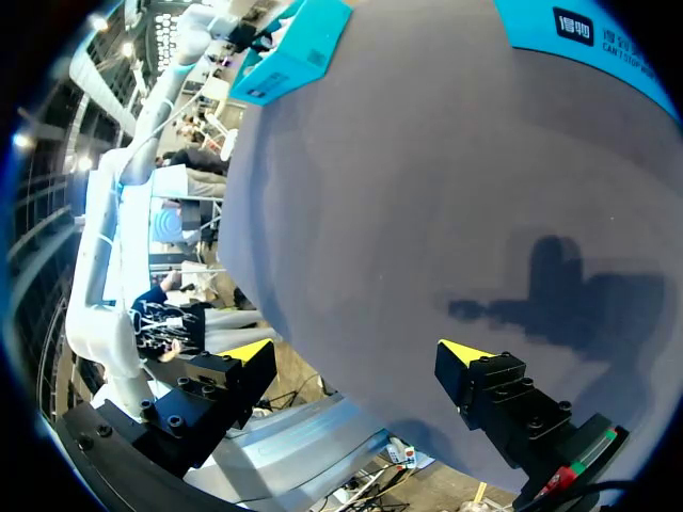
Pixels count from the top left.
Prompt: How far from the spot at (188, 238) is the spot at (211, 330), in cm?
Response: 163.6 cm

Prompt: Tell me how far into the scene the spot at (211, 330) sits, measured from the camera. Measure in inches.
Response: 56.5 in

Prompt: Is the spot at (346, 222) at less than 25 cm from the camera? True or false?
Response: false

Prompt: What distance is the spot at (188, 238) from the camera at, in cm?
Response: 233.3 cm

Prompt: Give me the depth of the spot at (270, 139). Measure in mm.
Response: 542 mm

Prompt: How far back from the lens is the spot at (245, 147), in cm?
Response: 67.6 cm

